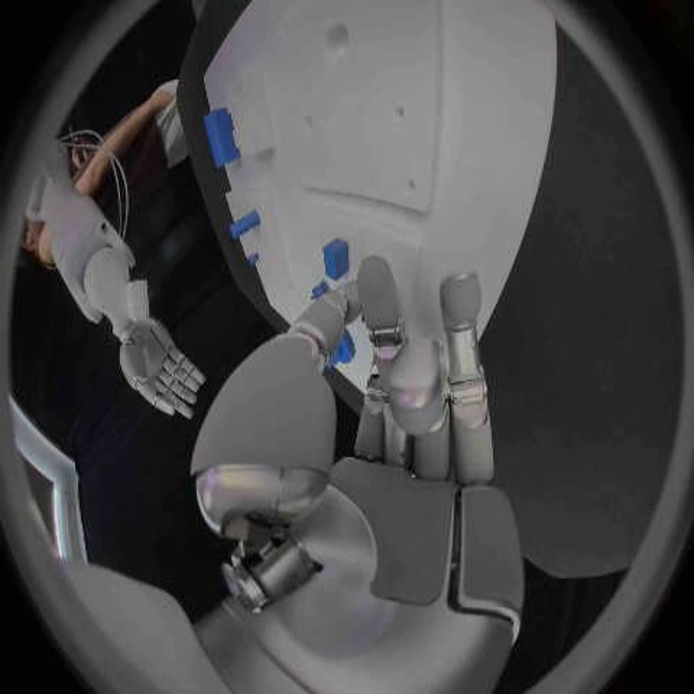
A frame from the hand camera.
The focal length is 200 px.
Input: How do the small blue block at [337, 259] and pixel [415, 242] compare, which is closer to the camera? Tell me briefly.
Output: Should be pixel [415, 242].
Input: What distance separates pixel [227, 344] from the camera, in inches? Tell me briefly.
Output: Estimated at 34.3 in.
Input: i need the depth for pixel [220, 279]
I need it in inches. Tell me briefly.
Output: That's 45.2 in.
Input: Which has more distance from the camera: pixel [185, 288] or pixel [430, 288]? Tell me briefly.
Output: Pixel [185, 288] is the more distant one.
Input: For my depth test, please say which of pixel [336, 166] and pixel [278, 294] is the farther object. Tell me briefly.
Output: It would be pixel [278, 294].
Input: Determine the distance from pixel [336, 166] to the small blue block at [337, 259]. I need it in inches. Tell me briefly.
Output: I get 2.1 in.
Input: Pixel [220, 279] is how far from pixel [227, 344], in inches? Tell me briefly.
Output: Somewhere around 21.1 in.
